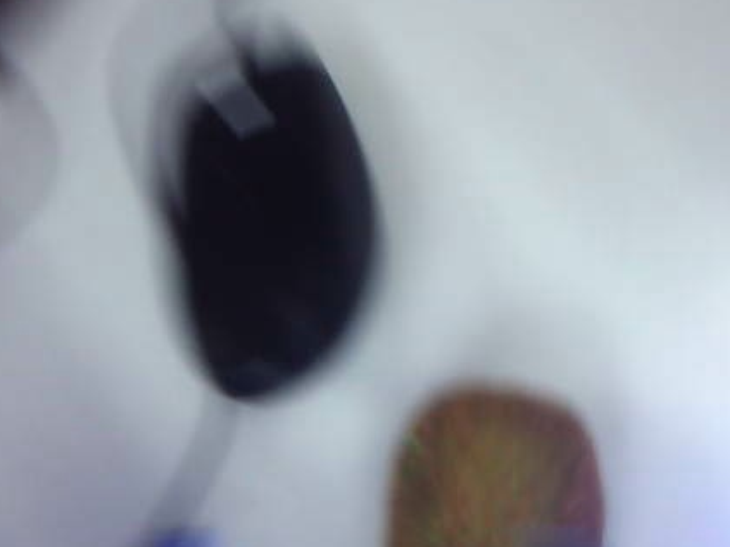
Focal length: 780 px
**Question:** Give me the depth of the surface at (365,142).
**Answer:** 25.7 centimetres

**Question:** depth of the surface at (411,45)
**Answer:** 25.6 centimetres

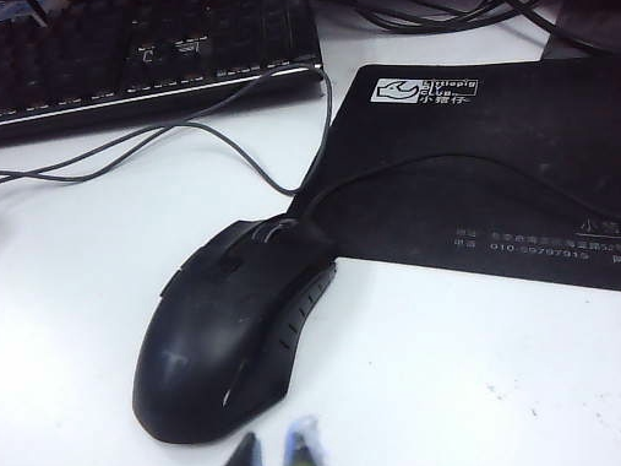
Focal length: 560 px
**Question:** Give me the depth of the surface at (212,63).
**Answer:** 40.0 centimetres

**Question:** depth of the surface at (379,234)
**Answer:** 29.7 centimetres

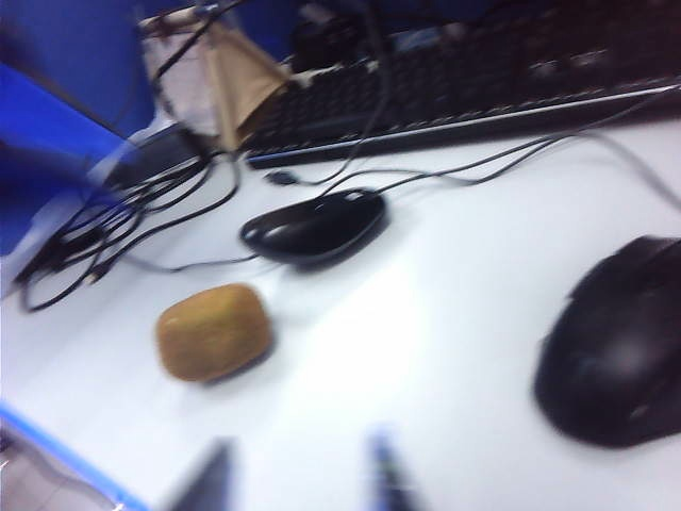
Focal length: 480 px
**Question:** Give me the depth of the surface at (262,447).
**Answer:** 25.9 centimetres

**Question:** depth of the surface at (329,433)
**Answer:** 25.0 centimetres

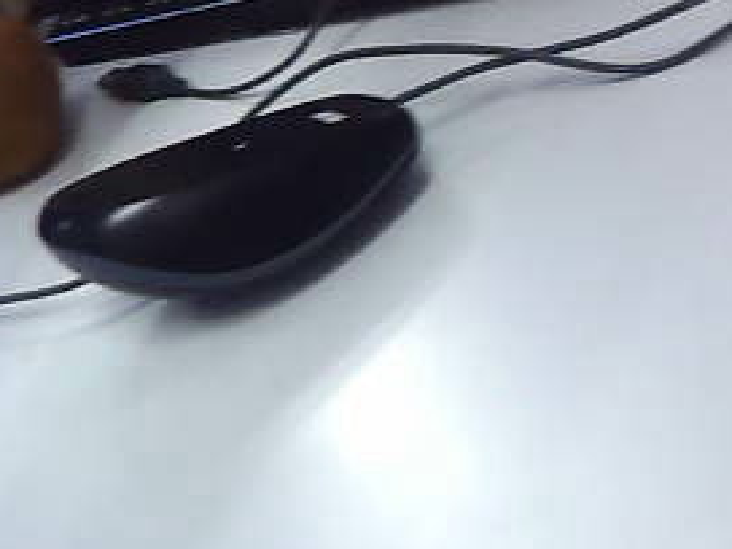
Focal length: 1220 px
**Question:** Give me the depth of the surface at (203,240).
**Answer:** 32.4 centimetres

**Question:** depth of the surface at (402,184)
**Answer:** 36.8 centimetres

